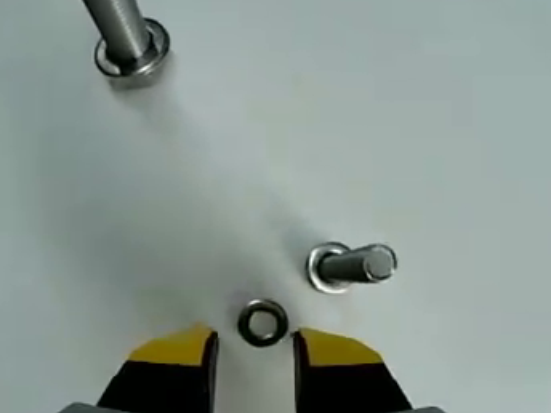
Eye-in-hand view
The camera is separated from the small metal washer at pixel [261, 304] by 12.6cm.
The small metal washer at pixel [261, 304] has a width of 2.0cm.
